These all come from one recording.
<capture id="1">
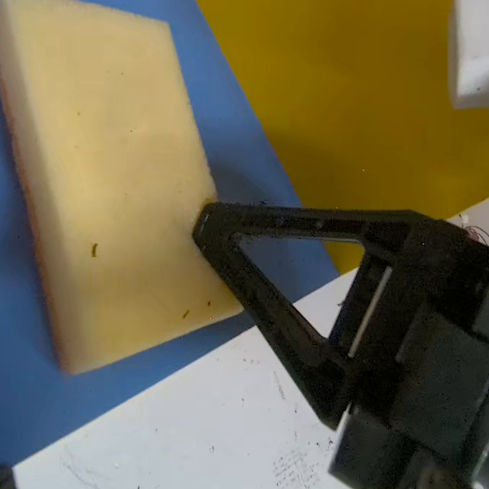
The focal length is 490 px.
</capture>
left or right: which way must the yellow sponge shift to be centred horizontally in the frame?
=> right
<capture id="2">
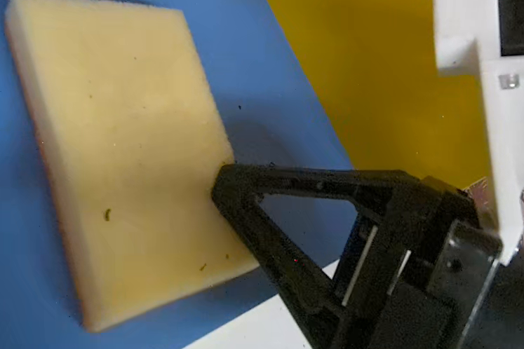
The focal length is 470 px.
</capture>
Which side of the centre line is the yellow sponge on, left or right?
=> left
